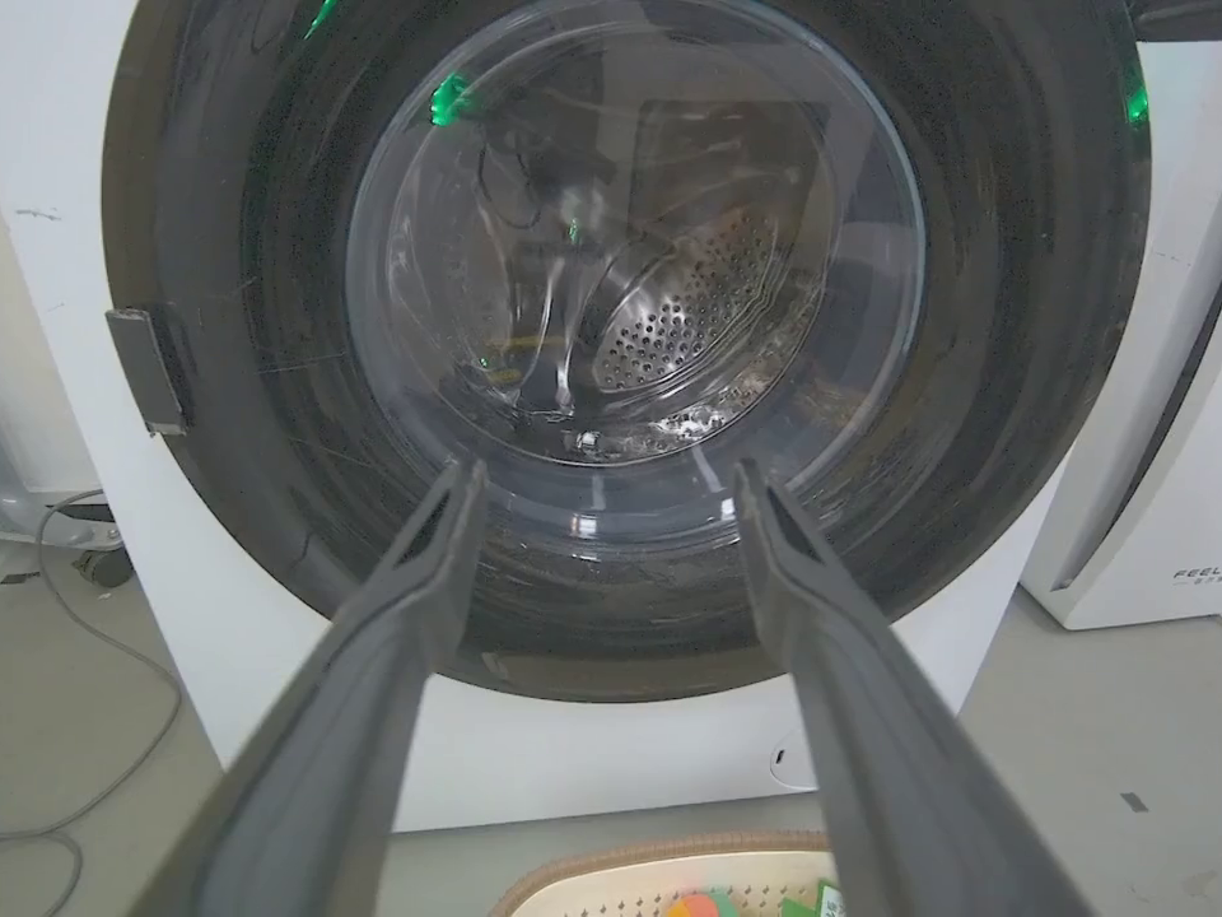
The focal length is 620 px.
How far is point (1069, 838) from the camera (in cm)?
55.8
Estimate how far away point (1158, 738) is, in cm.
65.2
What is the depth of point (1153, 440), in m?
0.659
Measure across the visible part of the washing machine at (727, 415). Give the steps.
True size ≈ 54.9 cm
Opposite edges: (77, 415), (1085, 415)
Apparent size = 1085 - 77 = 1008 px
